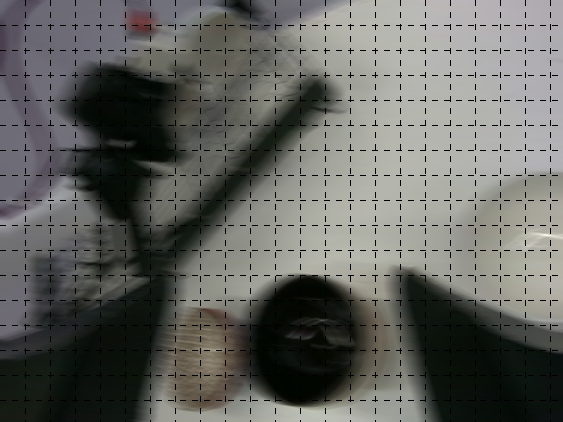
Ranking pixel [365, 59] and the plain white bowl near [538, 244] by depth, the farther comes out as pixel [365, 59].
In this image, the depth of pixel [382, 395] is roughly 364 millimetres.
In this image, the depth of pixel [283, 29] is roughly 645 millimetres.
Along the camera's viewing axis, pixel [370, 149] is 460 millimetres out.
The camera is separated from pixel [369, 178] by 448 millimetres.
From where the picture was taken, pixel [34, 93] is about 847 millimetres away.
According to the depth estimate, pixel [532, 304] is 311 millimetres from the camera.
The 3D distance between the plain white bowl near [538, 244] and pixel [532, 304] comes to 53 millimetres.
